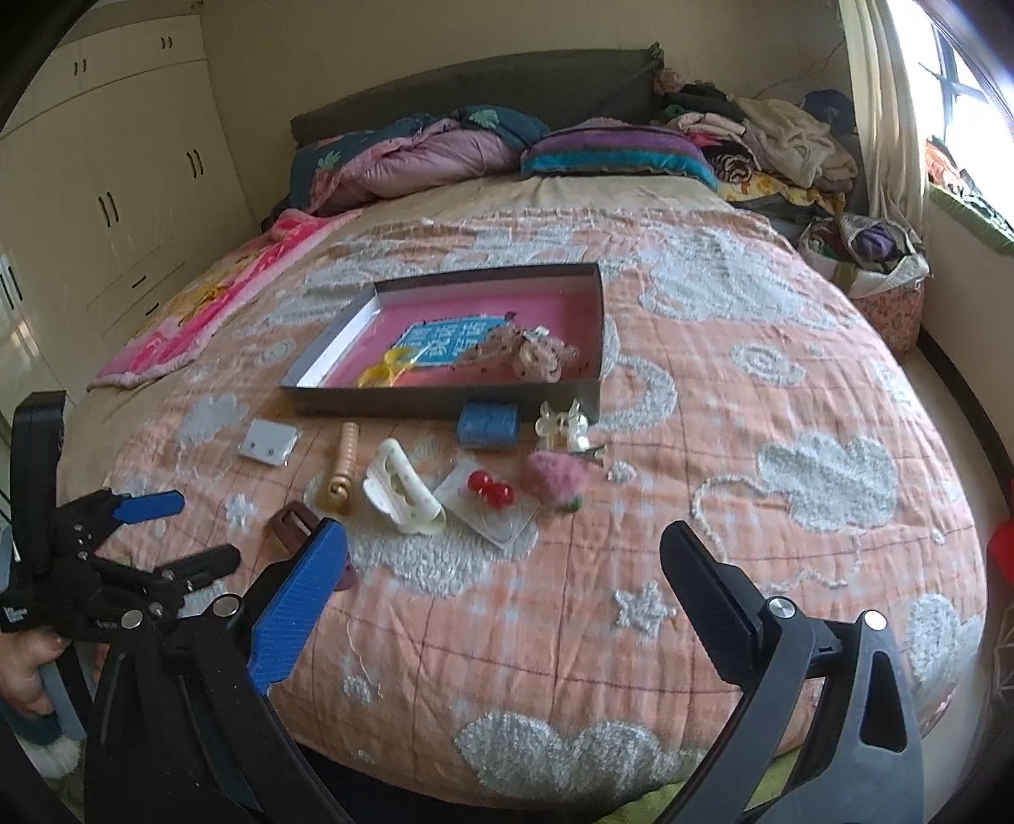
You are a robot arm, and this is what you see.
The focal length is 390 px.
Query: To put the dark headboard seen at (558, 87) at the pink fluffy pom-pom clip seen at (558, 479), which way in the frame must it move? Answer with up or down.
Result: down
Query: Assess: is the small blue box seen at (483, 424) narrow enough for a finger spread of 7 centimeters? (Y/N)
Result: Y
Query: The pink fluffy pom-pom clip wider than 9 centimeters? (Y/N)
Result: N
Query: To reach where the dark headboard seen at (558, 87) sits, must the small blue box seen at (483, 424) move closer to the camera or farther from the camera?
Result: farther
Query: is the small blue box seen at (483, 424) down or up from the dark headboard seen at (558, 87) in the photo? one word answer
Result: down
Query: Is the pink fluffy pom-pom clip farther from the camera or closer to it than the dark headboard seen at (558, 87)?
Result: closer
